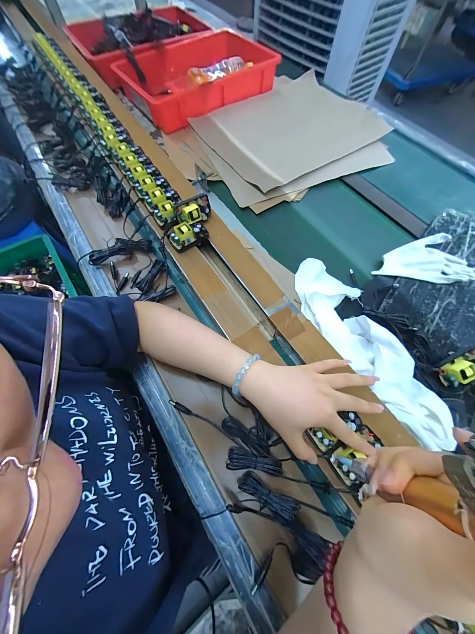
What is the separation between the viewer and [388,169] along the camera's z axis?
1.959 ft

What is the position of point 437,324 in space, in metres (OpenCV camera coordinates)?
(0.361, 0.013, 0.399)

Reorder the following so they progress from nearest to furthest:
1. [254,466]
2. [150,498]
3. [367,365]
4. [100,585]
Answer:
[100,585], [150,498], [254,466], [367,365]

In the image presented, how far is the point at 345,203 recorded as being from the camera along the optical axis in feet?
1.82

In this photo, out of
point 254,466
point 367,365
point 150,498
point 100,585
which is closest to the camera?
point 100,585

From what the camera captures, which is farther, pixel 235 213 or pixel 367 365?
pixel 235 213

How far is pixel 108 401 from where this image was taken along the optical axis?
0.902 feet

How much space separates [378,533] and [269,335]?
287 millimetres

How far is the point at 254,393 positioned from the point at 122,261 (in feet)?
1.28

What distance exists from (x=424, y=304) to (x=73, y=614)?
0.59 m

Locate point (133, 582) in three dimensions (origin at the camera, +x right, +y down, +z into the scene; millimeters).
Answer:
(-95, 243, 202)

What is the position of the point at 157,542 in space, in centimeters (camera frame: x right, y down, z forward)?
(-8.5, 24.0, 23.5)

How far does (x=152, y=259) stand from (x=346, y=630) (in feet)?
1.68

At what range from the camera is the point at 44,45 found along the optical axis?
2.118 ft

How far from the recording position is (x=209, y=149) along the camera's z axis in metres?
0.60

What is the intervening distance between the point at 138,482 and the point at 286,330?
0.902 ft

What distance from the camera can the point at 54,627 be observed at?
153 millimetres

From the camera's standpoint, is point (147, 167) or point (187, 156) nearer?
point (147, 167)

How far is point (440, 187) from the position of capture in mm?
572

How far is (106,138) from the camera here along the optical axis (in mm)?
485

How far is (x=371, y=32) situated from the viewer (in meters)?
0.85

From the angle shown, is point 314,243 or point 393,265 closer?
point 393,265

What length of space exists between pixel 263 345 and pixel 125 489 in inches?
9.39
